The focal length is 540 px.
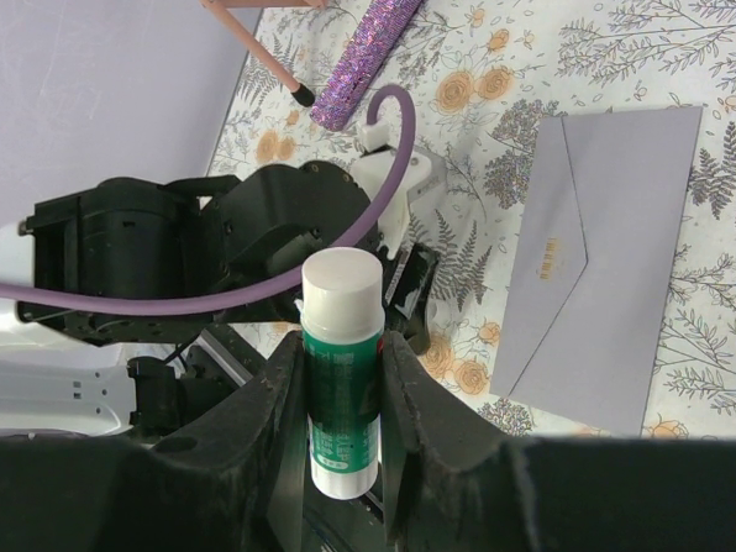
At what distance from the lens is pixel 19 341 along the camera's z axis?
0.268 m

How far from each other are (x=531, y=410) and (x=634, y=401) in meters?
0.071

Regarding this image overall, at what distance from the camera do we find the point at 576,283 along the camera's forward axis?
1.279 feet

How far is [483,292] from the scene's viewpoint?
44.1 centimetres

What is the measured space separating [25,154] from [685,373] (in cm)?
76.7

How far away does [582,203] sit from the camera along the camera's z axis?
39.5cm

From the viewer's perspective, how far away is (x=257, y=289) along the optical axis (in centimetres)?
27.1

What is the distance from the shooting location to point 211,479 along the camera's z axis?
0.157ft

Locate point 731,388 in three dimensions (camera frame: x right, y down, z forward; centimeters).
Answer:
(21.5, 6.6, 32.1)

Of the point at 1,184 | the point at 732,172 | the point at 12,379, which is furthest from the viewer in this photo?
the point at 1,184

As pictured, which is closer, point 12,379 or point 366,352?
point 366,352

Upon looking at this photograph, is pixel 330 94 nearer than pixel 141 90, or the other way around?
pixel 330 94

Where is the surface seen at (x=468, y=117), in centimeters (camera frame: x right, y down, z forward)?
(8.9, -14.0, 47.5)

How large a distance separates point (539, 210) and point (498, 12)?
0.187 metres

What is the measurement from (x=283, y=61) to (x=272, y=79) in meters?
0.028

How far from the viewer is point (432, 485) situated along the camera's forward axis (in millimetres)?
60

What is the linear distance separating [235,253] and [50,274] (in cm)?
9.5

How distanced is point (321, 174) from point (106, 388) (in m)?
0.363

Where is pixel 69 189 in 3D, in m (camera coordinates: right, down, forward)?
(-0.421, -0.122, 0.733)

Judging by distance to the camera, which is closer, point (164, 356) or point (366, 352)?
point (366, 352)

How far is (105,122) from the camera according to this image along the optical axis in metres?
0.732

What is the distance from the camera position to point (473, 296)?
446 millimetres

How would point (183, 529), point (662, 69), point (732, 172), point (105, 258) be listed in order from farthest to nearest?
point (662, 69) → point (732, 172) → point (105, 258) → point (183, 529)
